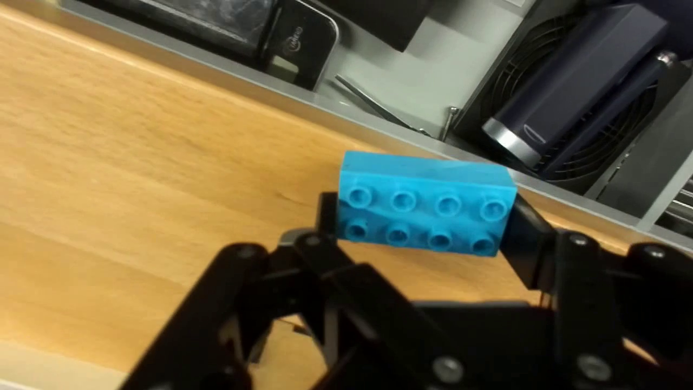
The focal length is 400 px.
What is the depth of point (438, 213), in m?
0.147
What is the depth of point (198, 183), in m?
0.202
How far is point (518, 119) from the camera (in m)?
0.309
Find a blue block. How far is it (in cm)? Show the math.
Location: (424, 203)
Edges: (339, 195), (509, 212)
Size in pixels = √((509 - 339)² + (212 - 195)²) = 171 px
Actual size ≈ 6.3 cm
Distance = focal length · actual size / size in pixels = 400 · 6.3 / 171 = 14.7 cm
